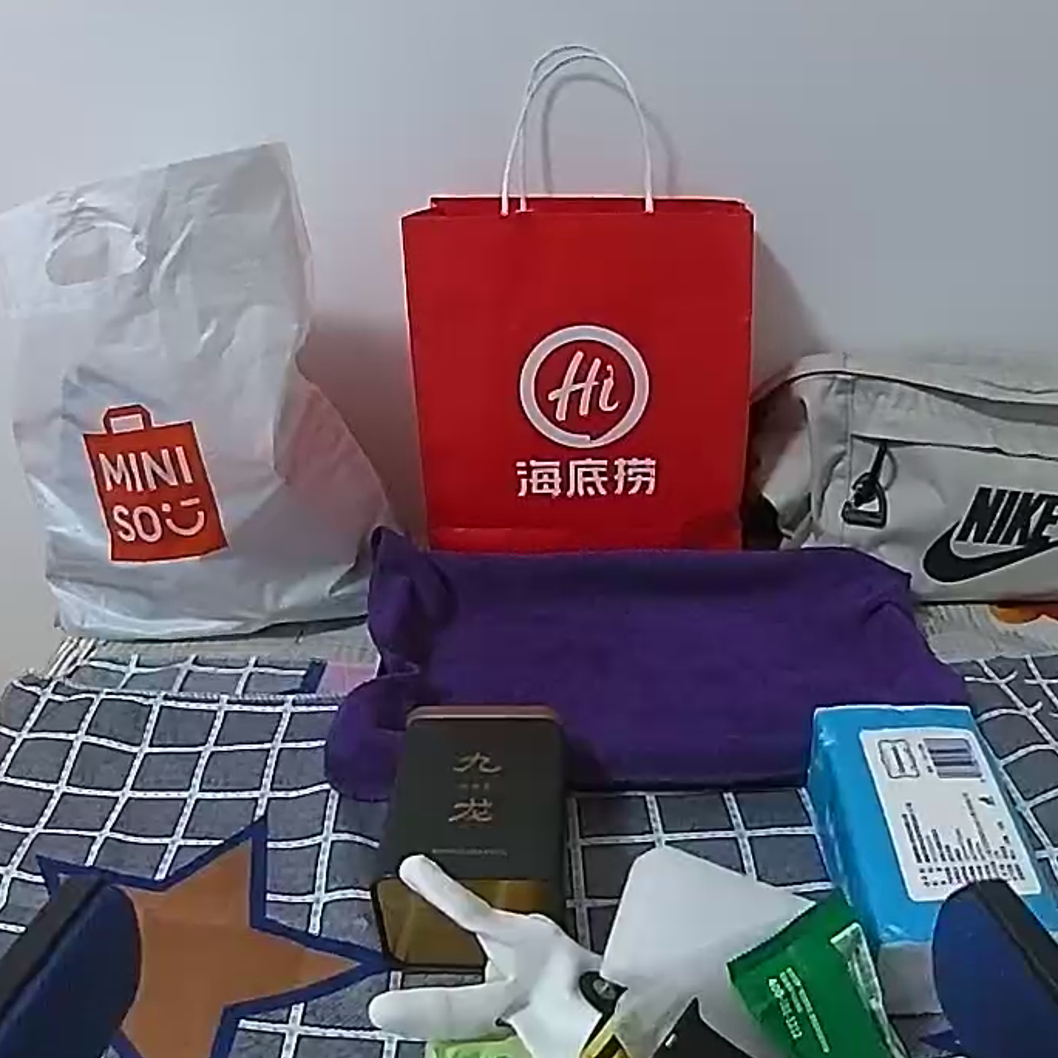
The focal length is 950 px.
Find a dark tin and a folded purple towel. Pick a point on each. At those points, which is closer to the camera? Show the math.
Dark tin: at (479, 819), depth ~ 40.3 cm
Folded purple towel: at (649, 664), depth ~ 60.6 cm
Compare the depths: 40.3 < 60.6
Answer: dark tin
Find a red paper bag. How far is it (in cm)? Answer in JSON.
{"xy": [579, 379], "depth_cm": 61.6}
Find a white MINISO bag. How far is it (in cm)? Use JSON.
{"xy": [170, 410], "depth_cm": 52.7}
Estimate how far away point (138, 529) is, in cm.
56.9
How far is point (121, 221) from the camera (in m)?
0.469
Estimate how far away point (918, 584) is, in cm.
66.6
